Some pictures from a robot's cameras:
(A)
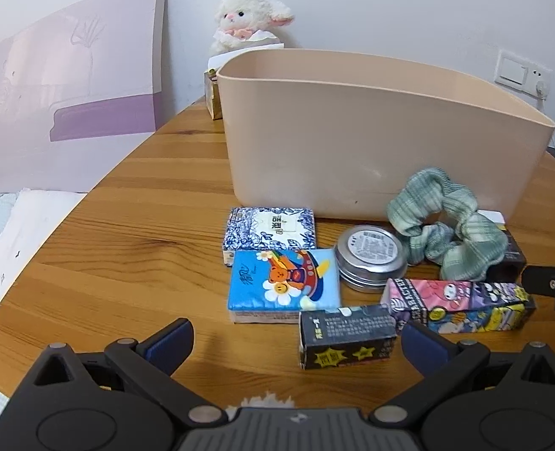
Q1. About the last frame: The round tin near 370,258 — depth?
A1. Roughly 19.9 cm.

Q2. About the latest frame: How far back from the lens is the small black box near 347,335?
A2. Roughly 15.1 cm.

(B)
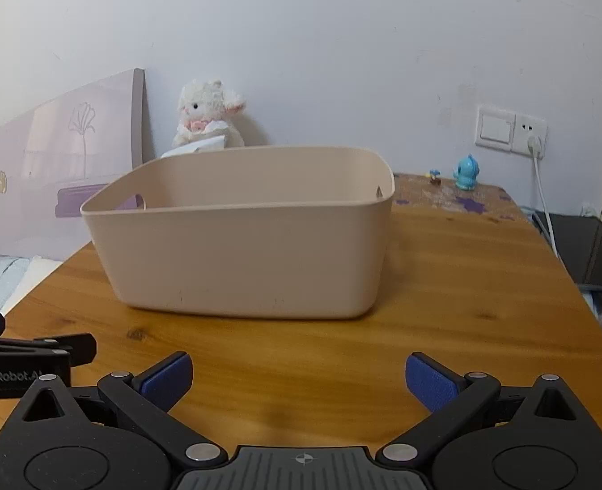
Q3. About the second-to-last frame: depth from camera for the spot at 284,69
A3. Maybe 34.9 cm.

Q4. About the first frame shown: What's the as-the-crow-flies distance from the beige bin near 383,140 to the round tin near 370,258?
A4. Somewhere around 8.1 cm.

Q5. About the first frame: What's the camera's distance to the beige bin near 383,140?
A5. Roughly 20.0 cm from the viewpoint.

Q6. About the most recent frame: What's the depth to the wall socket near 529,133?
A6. I'd say 58.0 cm.

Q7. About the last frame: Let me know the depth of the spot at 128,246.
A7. That's 26.3 cm.

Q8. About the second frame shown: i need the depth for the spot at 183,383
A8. The camera is 11.2 cm from the spot at 183,383.

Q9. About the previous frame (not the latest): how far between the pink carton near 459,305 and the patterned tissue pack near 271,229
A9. Best guess: 13.5 cm.

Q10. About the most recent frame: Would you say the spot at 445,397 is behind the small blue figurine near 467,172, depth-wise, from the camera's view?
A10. No.

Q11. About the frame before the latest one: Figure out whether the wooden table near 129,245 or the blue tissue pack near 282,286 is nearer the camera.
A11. It looks like the blue tissue pack is nearer.

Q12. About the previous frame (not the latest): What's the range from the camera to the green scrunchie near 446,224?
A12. Roughly 21.4 cm from the viewpoint.

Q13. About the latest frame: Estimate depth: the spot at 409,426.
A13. Roughly 19.7 cm from the viewpoint.

